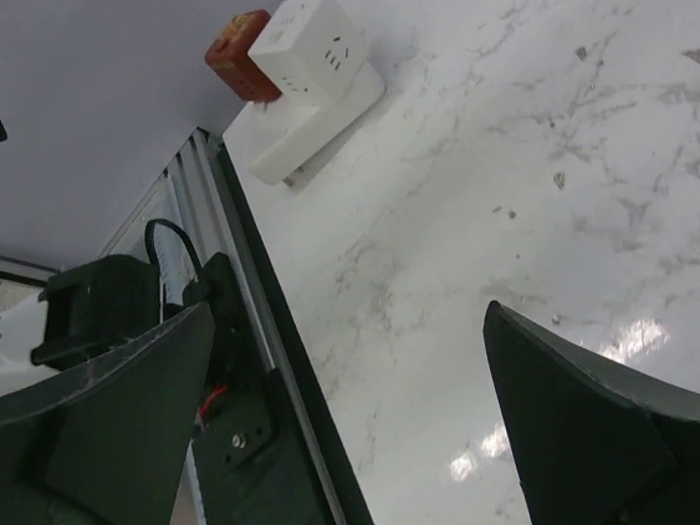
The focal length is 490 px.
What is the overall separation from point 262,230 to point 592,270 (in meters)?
0.30

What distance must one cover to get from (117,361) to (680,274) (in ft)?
0.81

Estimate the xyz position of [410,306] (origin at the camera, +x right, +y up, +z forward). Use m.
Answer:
(0.041, -0.030, 0.329)

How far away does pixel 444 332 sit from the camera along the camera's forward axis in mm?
307

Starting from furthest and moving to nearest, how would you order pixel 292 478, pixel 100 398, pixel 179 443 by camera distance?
1. pixel 292 478
2. pixel 179 443
3. pixel 100 398

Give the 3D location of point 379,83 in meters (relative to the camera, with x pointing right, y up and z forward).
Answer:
(0.025, 0.148, 0.399)

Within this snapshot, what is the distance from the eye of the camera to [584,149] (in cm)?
27.9

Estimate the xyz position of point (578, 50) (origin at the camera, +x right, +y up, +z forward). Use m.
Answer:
(0.144, 0.133, 0.299)

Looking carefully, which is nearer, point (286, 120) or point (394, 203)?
point (394, 203)

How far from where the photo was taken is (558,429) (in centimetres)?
9.8

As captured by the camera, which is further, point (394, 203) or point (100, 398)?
point (394, 203)

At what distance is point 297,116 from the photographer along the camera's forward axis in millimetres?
405

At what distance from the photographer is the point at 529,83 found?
31.6 centimetres

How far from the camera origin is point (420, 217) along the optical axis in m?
0.34

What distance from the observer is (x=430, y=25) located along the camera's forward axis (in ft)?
1.29

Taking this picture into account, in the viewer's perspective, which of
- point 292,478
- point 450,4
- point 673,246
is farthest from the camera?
point 450,4

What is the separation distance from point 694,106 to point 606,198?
6.2cm

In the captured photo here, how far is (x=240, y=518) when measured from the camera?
37.1cm

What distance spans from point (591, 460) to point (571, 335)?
188mm

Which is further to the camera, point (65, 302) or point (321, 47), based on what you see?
point (321, 47)

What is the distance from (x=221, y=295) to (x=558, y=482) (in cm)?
39.4

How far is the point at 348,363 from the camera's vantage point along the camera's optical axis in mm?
352

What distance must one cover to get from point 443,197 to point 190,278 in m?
0.30
